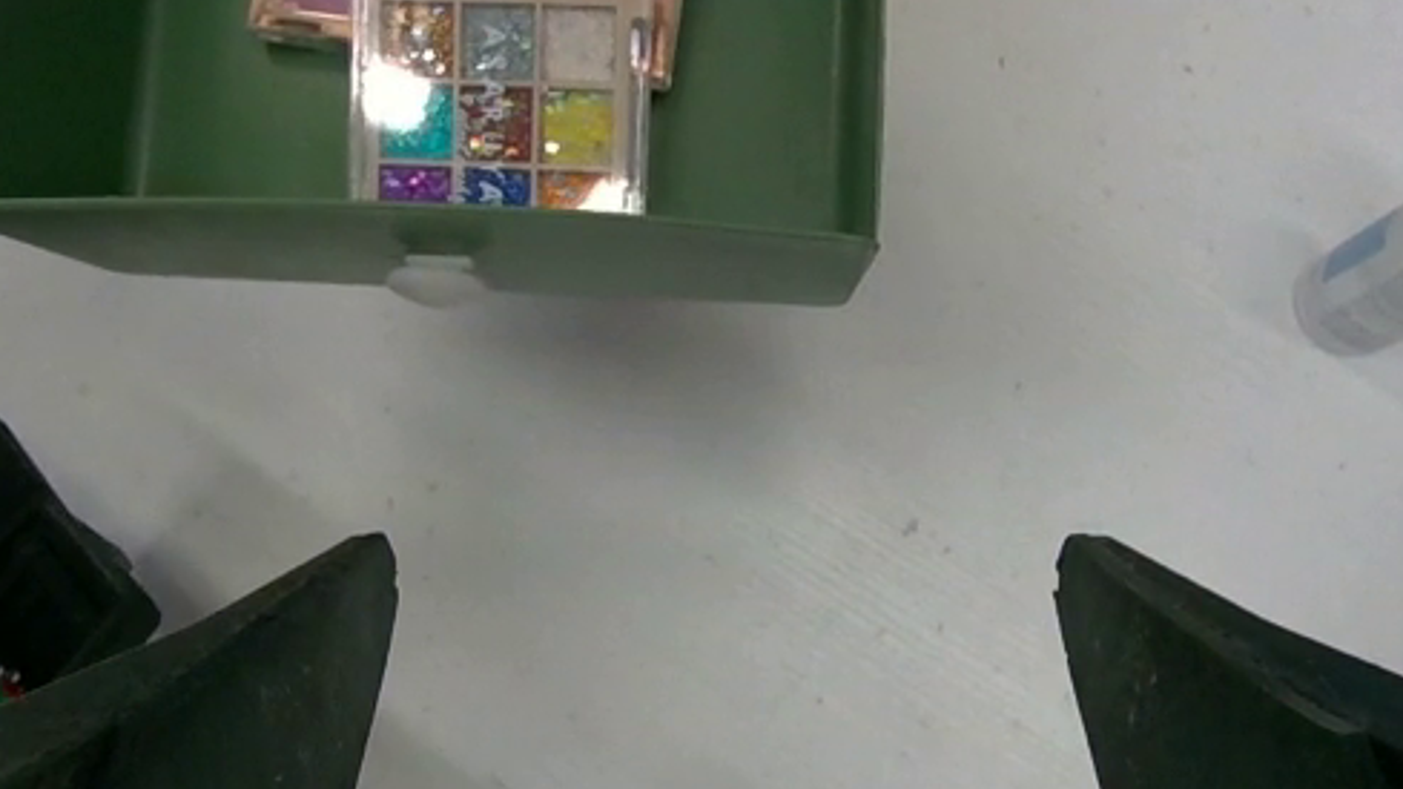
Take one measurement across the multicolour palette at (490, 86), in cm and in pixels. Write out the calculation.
Actual span ≈ 6.9 cm
Opposite edges: (353, 82), (645, 92)
Span in the image = √((645 − 353)² + (92 − 82)²) = 292 px
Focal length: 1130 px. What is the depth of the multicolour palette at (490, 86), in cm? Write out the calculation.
Depth = focal length × actual span / span in the image = 1130 × 6.9 / 292 = 26.7 cm
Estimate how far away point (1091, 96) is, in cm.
43.6
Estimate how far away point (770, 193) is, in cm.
27.4
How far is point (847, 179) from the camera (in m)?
0.261
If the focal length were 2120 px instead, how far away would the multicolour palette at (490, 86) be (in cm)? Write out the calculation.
Depth = focal length × actual span / span in the image = 2120 × 6.9 / 292 = 50.1 cm
